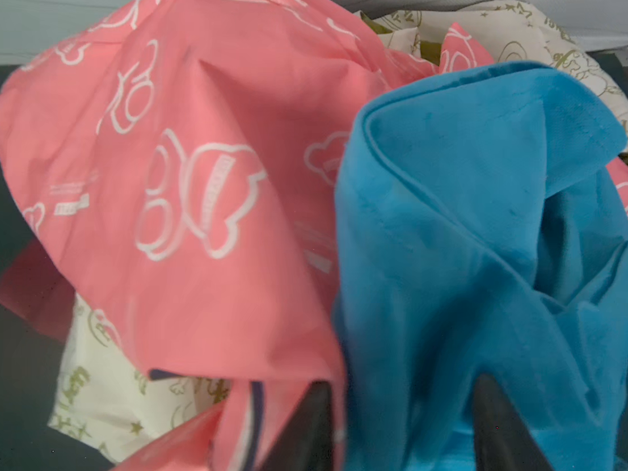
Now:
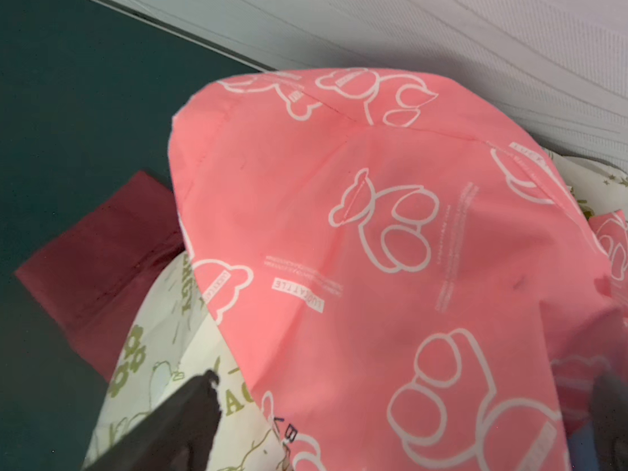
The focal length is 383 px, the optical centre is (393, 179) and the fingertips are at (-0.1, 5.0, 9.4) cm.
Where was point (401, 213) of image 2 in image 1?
[136, 75]
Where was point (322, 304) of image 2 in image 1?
[87, 198]
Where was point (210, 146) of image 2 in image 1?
[11, 118]
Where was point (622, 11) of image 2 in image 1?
out of view
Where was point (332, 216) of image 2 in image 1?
[98, 127]
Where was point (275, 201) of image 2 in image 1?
[60, 139]
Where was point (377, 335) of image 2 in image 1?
[125, 190]
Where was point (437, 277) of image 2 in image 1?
[156, 105]
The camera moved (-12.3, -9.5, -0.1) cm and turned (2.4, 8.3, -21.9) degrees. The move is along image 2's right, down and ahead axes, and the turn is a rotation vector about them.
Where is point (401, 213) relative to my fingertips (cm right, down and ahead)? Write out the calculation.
Same point in image 1: (136, 75)
Lens distortion: small
With the camera's turn undone = (136, 75) rotated by (-2.4, -8.3, 21.9) degrees = (116, -25)
Shift in x = 116 - 401 = -285 px
Pixels from centre = 116 - 393 = -277 px
Depth = (focal length * move right - pixels from centre * move ahead) / shift = (383 * (-12.3) - (-277) * (-0.1)) / (-285) = (-4710.9 - 27.7) / (-285) = -4738.6 / (-285) = 16.6 cm
Right of the camera = (x - centre x) * depth / focal length = (401 - 393) * 16.6 / 383 = 0.3 cm
Down from the camera = (y - centre y) * depth / focal length = (213 - 179) * 16.6 / 383 = 1.5 cm
Offset = (right, down, depth) - fingertips = (0.3, 1.5, 16.6) - (-0.1, 5.0, 9.4) = (0.4, -3.5, 7.2) cm
Would closing now pinch that exact spot? no
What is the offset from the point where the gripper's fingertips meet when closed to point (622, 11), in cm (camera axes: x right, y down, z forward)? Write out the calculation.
Same point in image 1: out of view, so can't triangulate
Estimated depth: about 24.6 cm
Right of the camera: about 14.7 cm
Down from the camera: about -10.1 cm
Offset = (right, down, depth) - fingertips = (14.7, -10.1, 24.6) - (-0.1, 5.0, 9.4) = (14.8, -15.1, 15.2) cm
Would closing now pinch that exact spot? no
